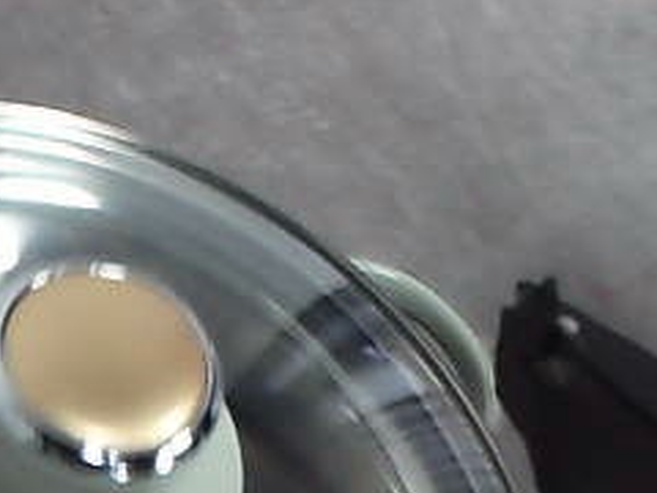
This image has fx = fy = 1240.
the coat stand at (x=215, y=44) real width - not in this picture
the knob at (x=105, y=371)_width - 40 mm
